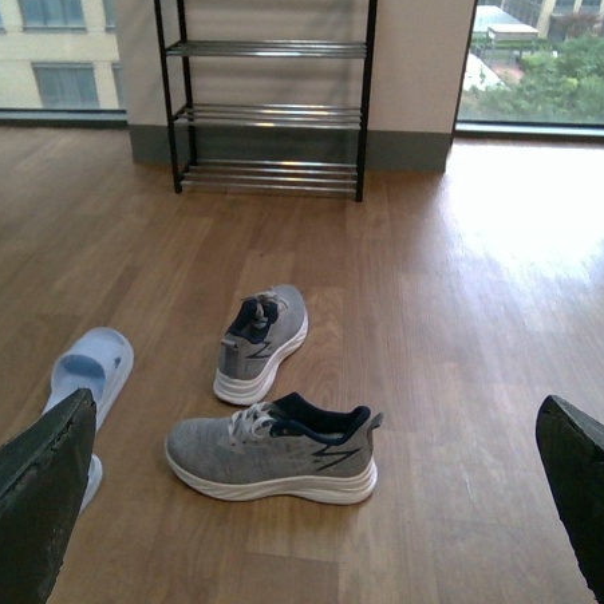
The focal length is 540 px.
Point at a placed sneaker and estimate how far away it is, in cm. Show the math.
Pixel: (268, 328)
Edge pixels: (229, 327), (284, 357)
Span in the image = √((284 − 229)² + (357 − 327)²) = 63 px
Actual span ≈ 9.7 cm
Distance = focal length × actual span / span in the image = 540 × 9.7 / 63 = 83.1 cm
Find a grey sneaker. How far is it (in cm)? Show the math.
Pixel: (287, 446)
Edge pixels: (166, 443), (371, 451)
Span in the image = √((371 − 166)² + (451 − 443)²) = 205 px
Actual span ≈ 25.5 cm
Distance = focal length × actual span / span in the image = 540 × 25.5 / 205 = 67.2 cm
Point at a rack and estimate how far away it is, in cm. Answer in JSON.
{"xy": [334, 176], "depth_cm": 153.2}
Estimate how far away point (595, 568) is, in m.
0.08
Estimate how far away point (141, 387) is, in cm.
81.5
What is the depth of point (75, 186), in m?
1.49
